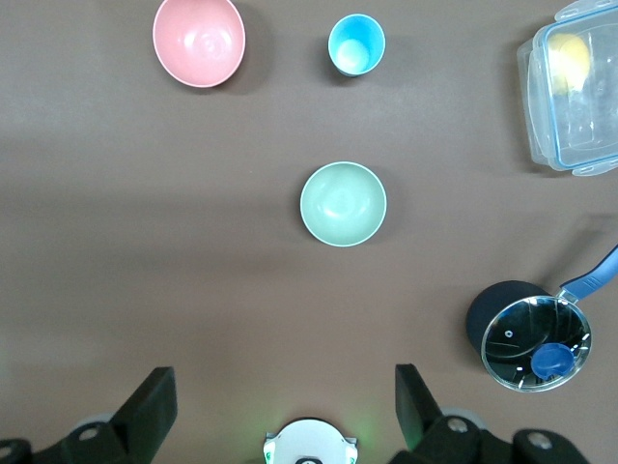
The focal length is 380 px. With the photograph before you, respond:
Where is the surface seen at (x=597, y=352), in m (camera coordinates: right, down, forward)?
(0.526, 0.219, 0.681)

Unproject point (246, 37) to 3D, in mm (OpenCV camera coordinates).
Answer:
(-102, -308, 583)

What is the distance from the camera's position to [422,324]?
26.98 inches

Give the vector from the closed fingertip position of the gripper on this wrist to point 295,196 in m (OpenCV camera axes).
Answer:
(-0.016, -0.123, 0.477)

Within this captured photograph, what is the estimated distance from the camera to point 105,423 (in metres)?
0.110

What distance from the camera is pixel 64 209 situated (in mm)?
662

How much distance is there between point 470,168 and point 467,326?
279 mm

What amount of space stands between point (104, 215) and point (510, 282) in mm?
724

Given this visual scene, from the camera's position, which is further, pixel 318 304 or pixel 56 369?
pixel 56 369

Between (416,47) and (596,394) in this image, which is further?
(596,394)

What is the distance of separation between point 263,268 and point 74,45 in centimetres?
47.5

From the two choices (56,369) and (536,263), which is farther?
(56,369)

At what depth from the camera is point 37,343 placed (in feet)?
2.399

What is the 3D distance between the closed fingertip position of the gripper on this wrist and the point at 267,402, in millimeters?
642

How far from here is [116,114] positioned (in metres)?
0.619

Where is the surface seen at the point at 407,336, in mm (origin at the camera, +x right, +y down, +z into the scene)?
(179, 192, 692)

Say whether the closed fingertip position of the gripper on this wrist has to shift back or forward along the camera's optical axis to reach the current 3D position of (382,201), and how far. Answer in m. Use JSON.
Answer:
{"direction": "forward", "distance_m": 0.447}

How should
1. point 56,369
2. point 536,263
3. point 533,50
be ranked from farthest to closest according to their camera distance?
point 56,369 → point 536,263 → point 533,50

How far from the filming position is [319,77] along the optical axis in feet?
1.943

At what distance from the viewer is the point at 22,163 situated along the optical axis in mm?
644

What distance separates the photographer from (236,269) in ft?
2.216

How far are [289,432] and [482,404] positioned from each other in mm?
379

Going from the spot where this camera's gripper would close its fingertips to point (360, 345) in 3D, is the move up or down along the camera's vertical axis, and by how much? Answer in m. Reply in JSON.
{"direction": "down", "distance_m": 0.150}

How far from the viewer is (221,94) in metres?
0.604

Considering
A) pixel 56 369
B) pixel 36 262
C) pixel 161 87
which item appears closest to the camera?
pixel 161 87

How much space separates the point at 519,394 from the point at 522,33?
0.637 meters

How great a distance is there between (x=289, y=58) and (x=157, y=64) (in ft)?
0.698
